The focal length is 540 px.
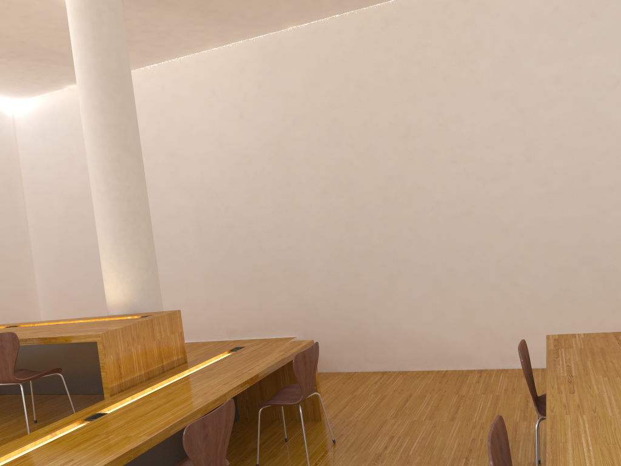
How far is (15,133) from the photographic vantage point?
7.00m

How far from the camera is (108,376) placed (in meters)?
3.22

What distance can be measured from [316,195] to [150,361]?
244 cm

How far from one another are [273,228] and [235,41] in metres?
1.98

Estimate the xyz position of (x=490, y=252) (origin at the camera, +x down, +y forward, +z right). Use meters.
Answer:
(0.17, 4.72, 1.58)

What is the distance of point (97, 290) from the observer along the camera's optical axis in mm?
6588

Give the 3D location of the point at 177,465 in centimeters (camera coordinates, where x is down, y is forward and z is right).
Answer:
(154, 357, -88)

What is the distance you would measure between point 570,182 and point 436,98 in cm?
135

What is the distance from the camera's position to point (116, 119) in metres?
4.21

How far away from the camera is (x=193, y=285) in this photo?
6008mm

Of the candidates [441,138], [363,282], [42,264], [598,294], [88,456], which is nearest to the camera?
[88,456]

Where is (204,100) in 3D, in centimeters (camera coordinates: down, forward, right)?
(-143, 582, -115)

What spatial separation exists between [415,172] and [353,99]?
0.93 m

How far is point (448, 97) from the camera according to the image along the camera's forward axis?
4.79 m

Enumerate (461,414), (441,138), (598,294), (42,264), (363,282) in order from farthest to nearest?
(42,264) → (363,282) → (441,138) → (598,294) → (461,414)

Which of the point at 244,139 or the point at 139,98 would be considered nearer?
the point at 244,139

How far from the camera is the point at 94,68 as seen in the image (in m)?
4.17

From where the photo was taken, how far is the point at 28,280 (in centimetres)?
691

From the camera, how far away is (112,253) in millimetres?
4180

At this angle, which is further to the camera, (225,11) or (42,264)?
(42,264)

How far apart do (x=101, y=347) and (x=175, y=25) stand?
3203 mm

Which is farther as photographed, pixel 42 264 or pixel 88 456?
pixel 42 264

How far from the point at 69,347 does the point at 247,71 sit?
316 cm
